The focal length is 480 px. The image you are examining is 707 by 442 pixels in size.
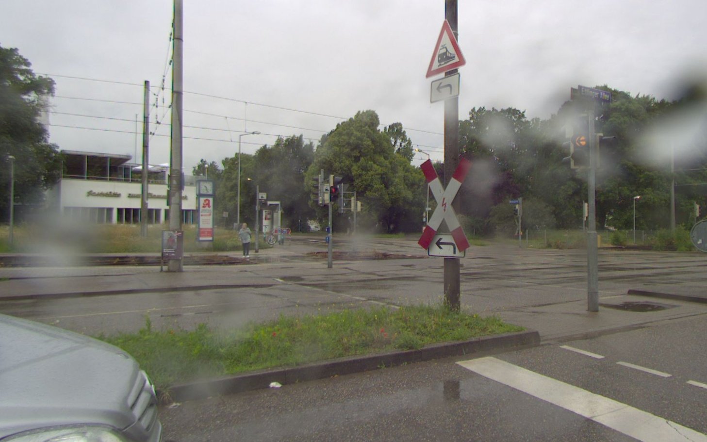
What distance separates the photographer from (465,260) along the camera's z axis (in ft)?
21.3

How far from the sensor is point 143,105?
27.7m

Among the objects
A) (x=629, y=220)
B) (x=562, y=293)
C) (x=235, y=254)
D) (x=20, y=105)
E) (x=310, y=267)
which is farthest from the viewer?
(x=629, y=220)

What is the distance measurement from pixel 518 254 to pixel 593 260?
2.40m

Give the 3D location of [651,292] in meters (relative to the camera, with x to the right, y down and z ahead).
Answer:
(6.02, 1.39, 9.40)

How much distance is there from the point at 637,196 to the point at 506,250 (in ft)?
163

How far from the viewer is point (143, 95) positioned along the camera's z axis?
2762 centimetres

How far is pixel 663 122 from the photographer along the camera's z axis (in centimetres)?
5502

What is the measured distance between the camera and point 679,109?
186 ft

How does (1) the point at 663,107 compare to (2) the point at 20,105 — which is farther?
(1) the point at 663,107

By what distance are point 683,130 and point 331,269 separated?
5616 centimetres

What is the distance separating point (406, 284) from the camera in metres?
6.64

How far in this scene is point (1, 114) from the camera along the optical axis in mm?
39036

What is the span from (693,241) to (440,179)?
690 cm

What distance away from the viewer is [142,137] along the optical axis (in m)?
27.6

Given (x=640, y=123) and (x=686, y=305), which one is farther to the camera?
(x=640, y=123)

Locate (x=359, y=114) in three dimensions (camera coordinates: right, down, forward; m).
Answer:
(0.87, -13.84, 64.58)

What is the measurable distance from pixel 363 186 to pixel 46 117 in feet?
140

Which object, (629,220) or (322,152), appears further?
(322,152)

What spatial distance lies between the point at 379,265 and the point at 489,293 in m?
1.54

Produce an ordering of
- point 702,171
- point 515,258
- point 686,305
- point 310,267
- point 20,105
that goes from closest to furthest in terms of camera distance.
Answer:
point 515,258
point 686,305
point 310,267
point 20,105
point 702,171

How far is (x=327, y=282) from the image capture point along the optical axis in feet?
57.7

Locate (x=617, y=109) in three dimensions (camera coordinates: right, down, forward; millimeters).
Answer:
(28710, -11600, 50299)
